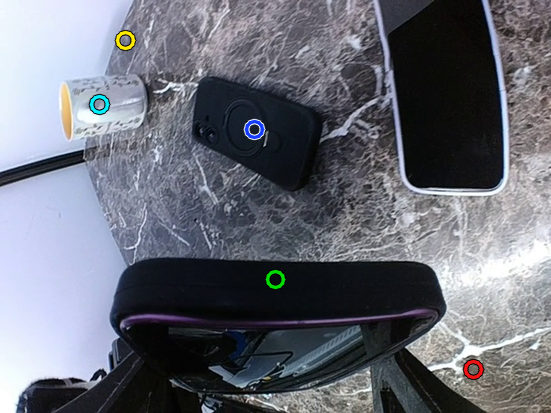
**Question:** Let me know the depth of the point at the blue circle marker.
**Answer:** 0.261 meters.

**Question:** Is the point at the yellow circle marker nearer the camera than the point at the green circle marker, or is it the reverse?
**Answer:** The point at the green circle marker.

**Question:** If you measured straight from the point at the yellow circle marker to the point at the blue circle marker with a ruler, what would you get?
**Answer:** 0.335 meters.

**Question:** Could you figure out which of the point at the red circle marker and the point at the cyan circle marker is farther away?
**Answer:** The point at the cyan circle marker.

